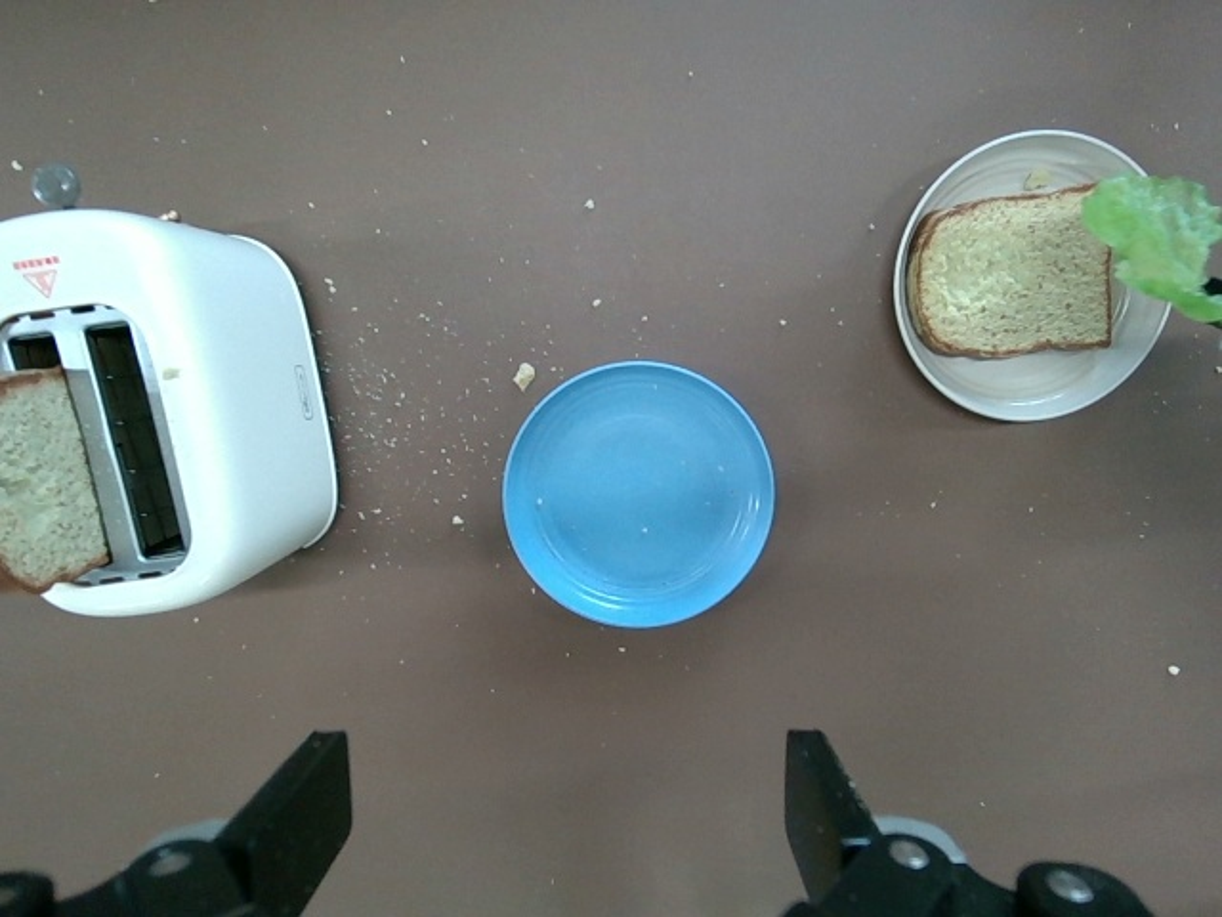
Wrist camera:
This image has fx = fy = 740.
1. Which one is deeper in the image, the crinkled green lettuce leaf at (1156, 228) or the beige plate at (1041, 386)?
The more distant is the beige plate.
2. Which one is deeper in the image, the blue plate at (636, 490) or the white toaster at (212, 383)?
The more distant is the blue plate.
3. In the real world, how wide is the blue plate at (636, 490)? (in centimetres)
roughly 19.8 centimetres
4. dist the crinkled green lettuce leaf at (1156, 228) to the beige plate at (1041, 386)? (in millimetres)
I'd say 140 millimetres.
